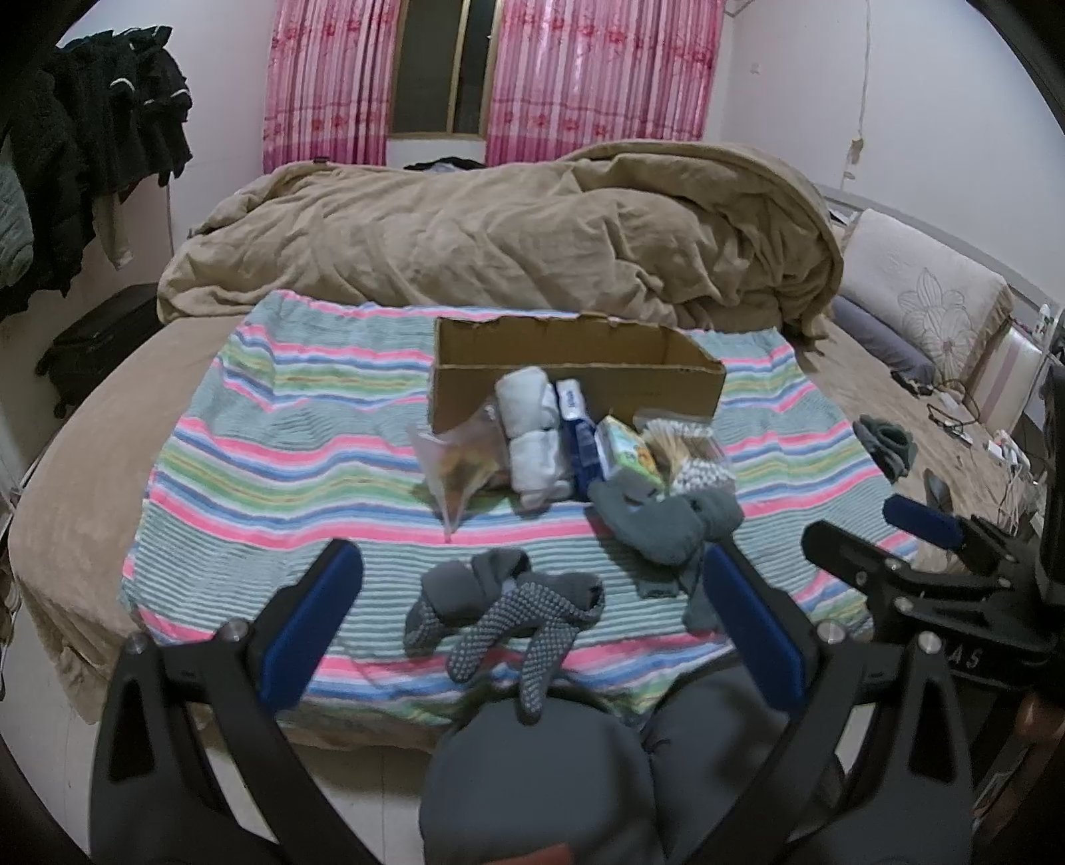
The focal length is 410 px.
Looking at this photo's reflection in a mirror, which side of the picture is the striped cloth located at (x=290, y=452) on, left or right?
right
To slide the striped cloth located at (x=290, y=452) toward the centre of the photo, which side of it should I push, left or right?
left
